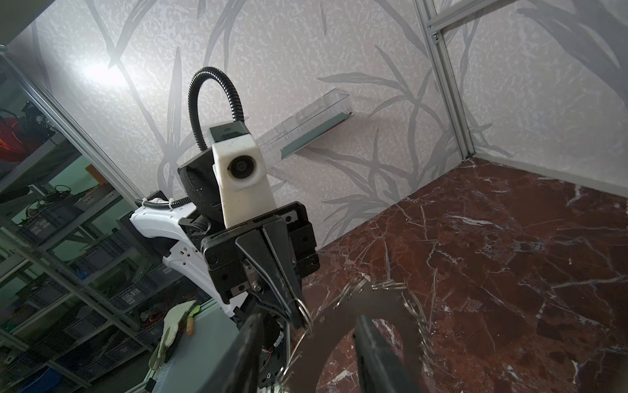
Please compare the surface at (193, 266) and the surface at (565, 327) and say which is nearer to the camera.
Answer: The surface at (565, 327).
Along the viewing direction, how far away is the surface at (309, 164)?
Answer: 75.6 cm.
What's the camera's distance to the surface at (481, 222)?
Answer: 51.0 cm.
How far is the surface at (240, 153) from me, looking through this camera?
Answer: 15.8 cm.
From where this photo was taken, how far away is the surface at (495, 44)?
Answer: 50.7 cm.
